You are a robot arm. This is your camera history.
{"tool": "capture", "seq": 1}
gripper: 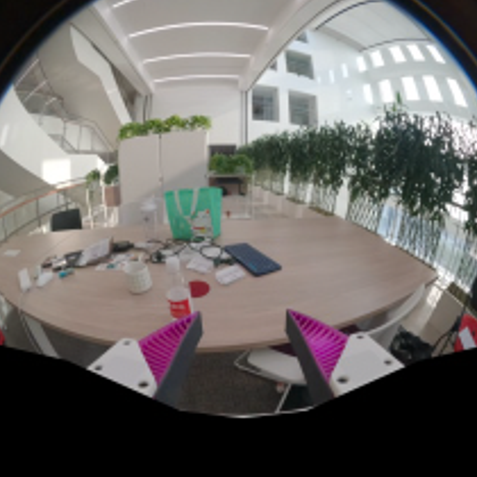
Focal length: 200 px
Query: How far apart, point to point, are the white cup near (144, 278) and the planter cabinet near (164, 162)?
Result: About 109.1 inches.
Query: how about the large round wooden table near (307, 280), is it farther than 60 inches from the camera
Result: No.
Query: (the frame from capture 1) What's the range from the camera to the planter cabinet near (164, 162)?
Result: About 111.3 inches.
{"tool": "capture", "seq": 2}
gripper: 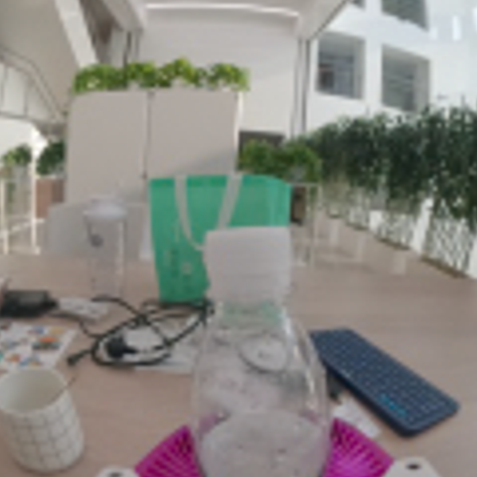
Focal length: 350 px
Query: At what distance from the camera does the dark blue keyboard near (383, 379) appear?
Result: About 16.9 inches.
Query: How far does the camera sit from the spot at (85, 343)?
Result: About 19.3 inches.
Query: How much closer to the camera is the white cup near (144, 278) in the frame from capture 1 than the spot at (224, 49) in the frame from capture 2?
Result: 215.4 inches.
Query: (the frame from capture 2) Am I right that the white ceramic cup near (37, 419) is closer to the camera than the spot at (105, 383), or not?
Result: Yes.
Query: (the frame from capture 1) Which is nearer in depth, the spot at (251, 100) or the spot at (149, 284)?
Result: The spot at (149, 284).
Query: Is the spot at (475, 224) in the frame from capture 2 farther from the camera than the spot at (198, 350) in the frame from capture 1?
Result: Yes.
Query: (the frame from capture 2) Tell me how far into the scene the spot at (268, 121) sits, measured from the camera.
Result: About 246.6 inches.
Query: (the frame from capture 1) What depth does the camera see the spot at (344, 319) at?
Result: About 17.7 inches.
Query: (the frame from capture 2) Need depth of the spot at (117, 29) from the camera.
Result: About 233.9 inches.
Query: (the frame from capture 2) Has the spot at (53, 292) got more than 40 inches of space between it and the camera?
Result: No.
